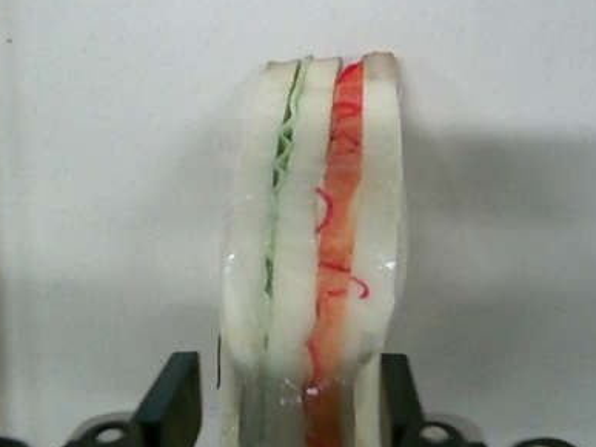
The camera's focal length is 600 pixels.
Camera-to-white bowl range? Not visible.
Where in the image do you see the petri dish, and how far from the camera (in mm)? Not in frame.
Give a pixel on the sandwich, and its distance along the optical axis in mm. (313, 272), 156 mm
